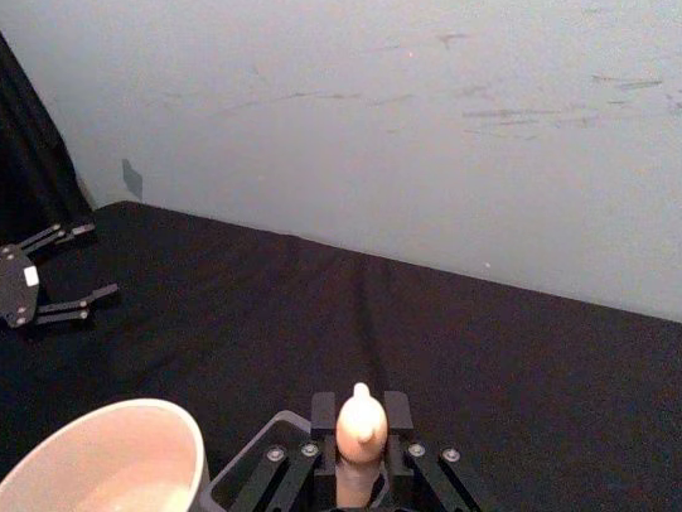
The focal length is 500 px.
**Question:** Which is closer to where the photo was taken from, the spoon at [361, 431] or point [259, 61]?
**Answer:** The spoon at [361, 431].

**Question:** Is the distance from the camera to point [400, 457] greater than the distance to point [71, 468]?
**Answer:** No.

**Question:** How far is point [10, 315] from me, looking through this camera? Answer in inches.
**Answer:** Roughly 13.9 inches.

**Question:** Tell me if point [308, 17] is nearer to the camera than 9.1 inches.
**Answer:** No.

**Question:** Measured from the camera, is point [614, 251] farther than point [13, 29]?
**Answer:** No.

